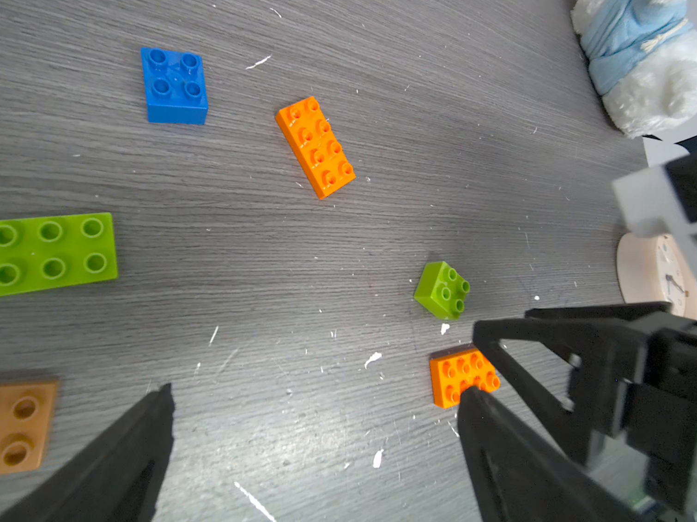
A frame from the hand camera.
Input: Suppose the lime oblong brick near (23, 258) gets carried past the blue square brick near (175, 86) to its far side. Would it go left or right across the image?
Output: right
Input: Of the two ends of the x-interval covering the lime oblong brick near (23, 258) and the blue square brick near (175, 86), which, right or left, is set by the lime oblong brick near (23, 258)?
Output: left
